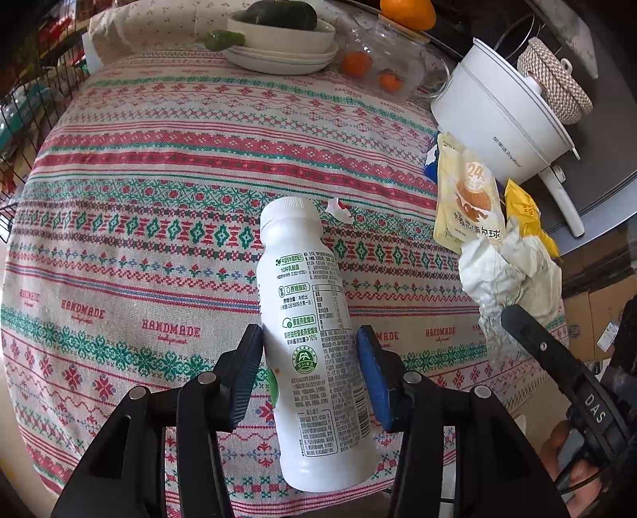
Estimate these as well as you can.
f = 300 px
quick check: the small torn scrap at (339, 209) or the white yogurt bottle at (311, 342) closer to cam?
The white yogurt bottle.
what is distance of the patterned tablecloth at (159, 238) to the camera
About 0.170 m.
The spot at pixel (460, 148) closer than 0.7 m to the lens?
Yep.
What's the distance to the spot at pixel (151, 390) from the camera position?
About 0.134 m.
Determine whether the spot at pixel (379, 74) or the spot at pixel (229, 117) is closer to the camera.
The spot at pixel (229, 117).
